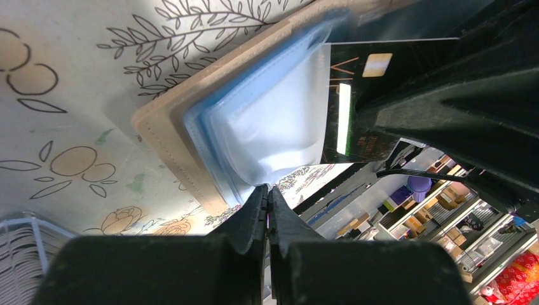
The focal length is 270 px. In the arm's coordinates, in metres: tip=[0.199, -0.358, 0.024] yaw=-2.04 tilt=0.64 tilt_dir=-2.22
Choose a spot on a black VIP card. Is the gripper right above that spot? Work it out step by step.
Black VIP card: pixel (373, 66)
Going straight down, the gripper lands at: (252, 172)
Error right in the image ≈ 0.050 m
Error up in the image ≈ 0.062 m
Image right, in the arm's axes = (cos(yaw), sin(yaw)) = (cos(-2.04), sin(-2.04)) = (-0.452, -0.892)
Image up, in the arm's axes = (-sin(yaw), cos(yaw)) = (0.892, -0.452)
Move = error right × image right + error up × image up = 0.050 × (-0.452, -0.892) + 0.062 × (0.892, -0.452) = (0.033, -0.073) m
New position = tip + move = (0.199, -0.358) + (0.033, -0.073) = (0.232, -0.431) m
Distance to move = √(0.033² + (-0.073)²) = 0.080 m
Lined up (within 0.02 m)? 0.080 ≥ 0.02, so no
